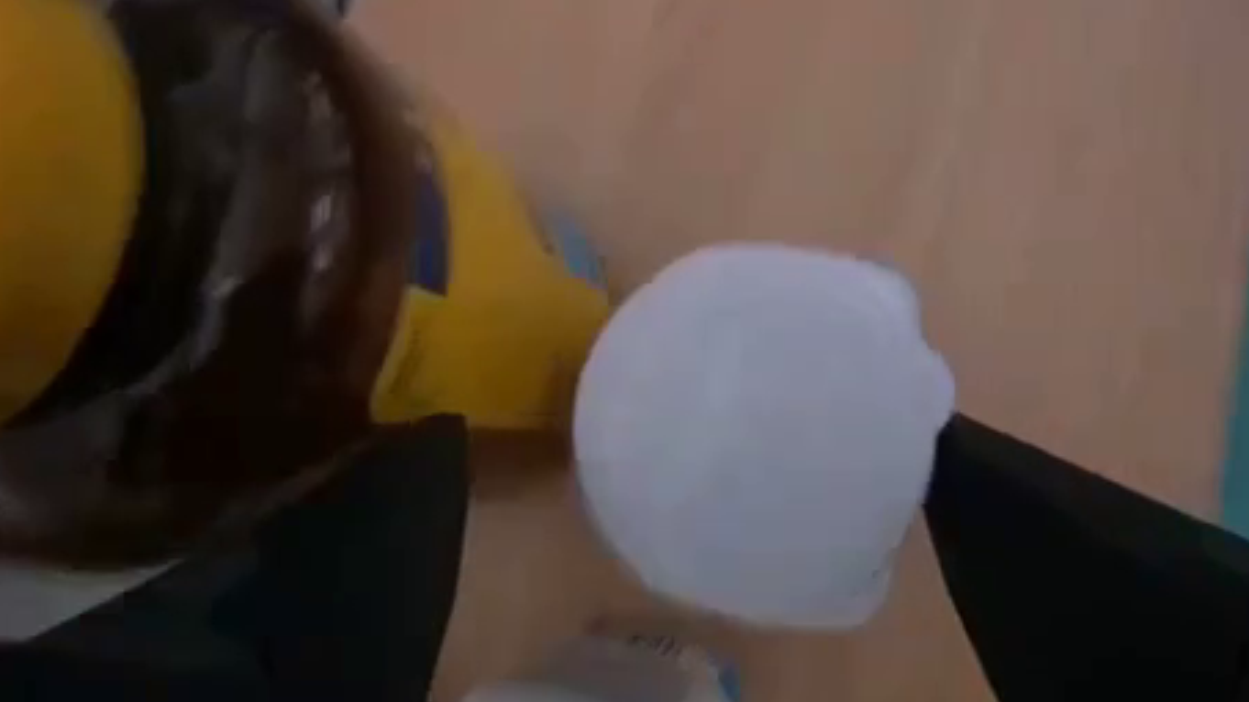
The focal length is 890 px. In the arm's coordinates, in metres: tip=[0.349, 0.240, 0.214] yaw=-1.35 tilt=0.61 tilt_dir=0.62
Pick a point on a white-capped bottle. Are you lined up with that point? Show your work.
White-capped bottle: at (760, 433)
Where the gripper would land, going straight down: (697, 458)
Error right in the image ~ 0.010 m
Error up in the image ~ 0.002 m
Image right, in the arm's axes = (cos(yaw), sin(yaw)) = (cos(-1.35), sin(-1.35)) = (0.219, -0.976)
Image up, in the arm's axes = (-sin(yaw), cos(yaw)) = (0.976, 0.219)
Move = error right * image right + error up * image up = 0.010 * (0.219, -0.976) + 0.002 * (0.976, 0.219) = (0.004, -0.009) m
New position = tip + move = (0.349, 0.240) + (0.004, -0.009) = (0.353, 0.231) m
Length of the move = sqrt(0.004**2 + (-0.009)**2) = 0.010 m
Lined up (within 0.02 m)? 0.010 < 0.02, so yes
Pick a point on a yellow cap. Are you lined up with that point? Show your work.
Yellow cap: at (56, 213)
Where the gripper would land, going straight down: (697, 458)
Error right in the image ~ -0.038 m
Error up in the image ~ 0.016 m
Image right, in the arm's axes = (cos(yaw), sin(yaw)) = (cos(-1.35), sin(-1.35)) = (0.219, -0.976)
Image up, in the arm's axes = (-sin(yaw), cos(yaw)) = (0.976, 0.219)
Move = error right * image right + error up * image up = -0.038 * (0.219, -0.976) + 0.016 * (0.976, 0.219) = (0.007, 0.041) m
New position = tip + move = (0.349, 0.240) + (0.007, 0.041) = (0.356, 0.281) m
Length of the move = sqrt(0.007**2 + 0.041**2) = 0.042 m
Lined up (within 0.02 m)? 0.042 >= 0.02, so no
